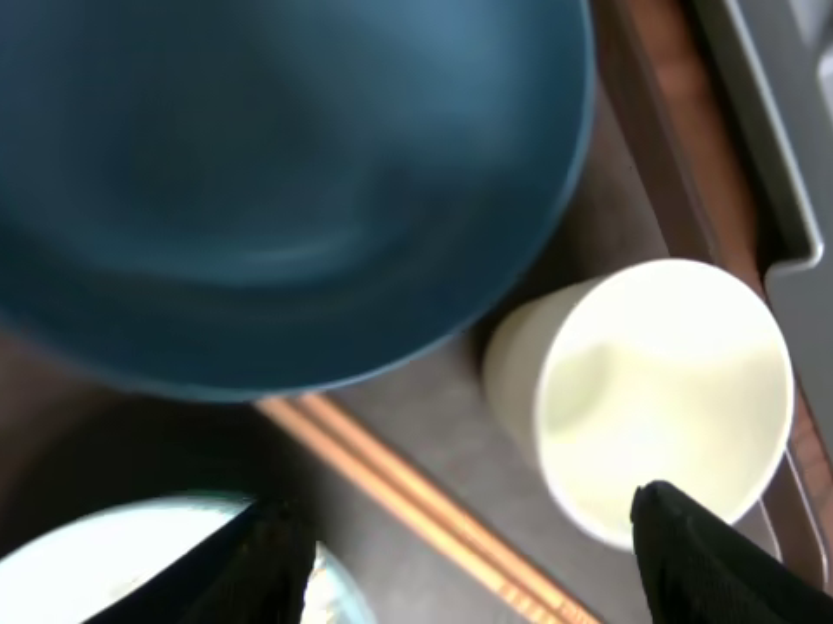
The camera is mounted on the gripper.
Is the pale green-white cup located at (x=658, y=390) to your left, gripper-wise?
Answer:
no
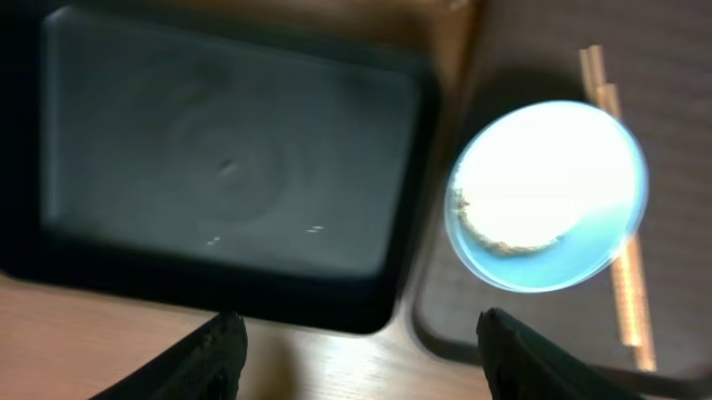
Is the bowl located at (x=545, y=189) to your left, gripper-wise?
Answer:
no
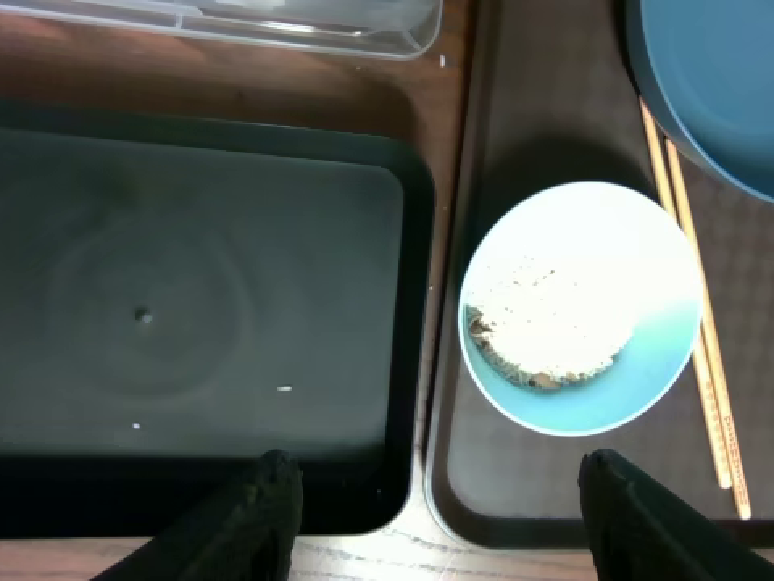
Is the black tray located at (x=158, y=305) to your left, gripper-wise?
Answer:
yes
